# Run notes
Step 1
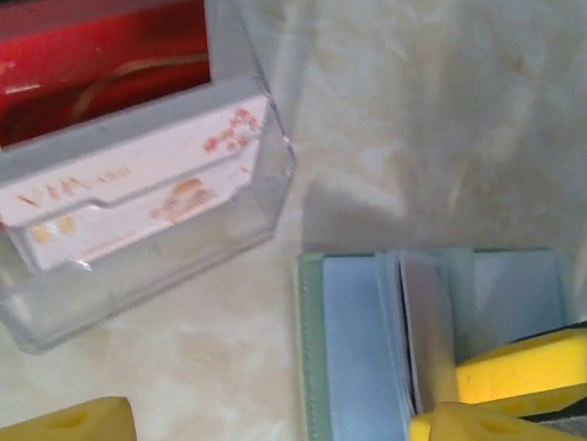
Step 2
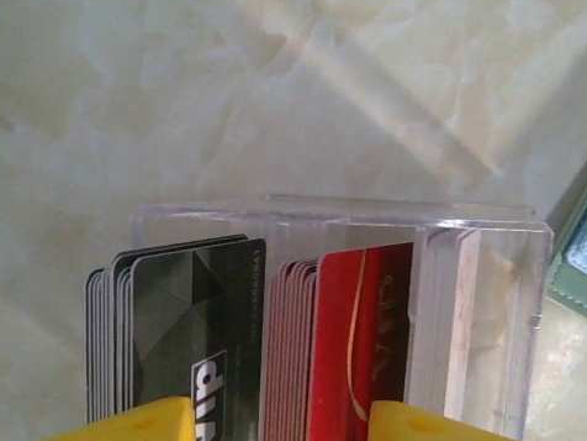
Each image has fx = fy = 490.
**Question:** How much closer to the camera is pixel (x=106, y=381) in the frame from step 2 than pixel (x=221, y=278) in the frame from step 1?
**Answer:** 10.2 cm.

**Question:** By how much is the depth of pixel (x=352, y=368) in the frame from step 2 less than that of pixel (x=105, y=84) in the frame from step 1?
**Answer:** 2.3 cm.

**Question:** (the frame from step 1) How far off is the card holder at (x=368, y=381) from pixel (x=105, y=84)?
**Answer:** 15.1 cm.

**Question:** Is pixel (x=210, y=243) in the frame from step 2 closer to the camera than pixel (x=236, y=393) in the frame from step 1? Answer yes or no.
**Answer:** Yes.

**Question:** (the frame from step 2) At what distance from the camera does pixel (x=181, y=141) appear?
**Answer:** 17.0 cm.

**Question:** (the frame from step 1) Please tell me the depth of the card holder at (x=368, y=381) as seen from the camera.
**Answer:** 20.3 cm.

